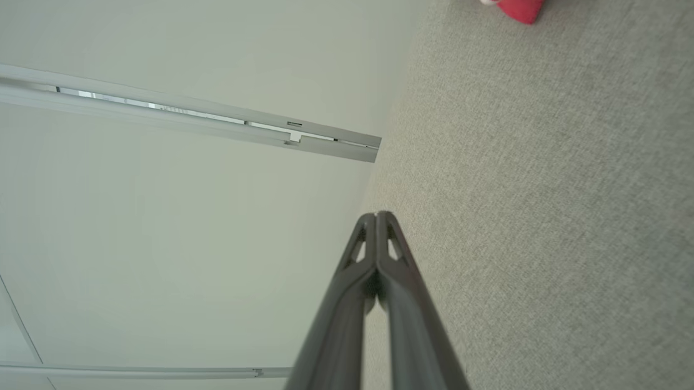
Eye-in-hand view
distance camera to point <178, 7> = 63 cm.
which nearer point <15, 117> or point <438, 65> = Point <438, 65>.
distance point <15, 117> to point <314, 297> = 89 cm.
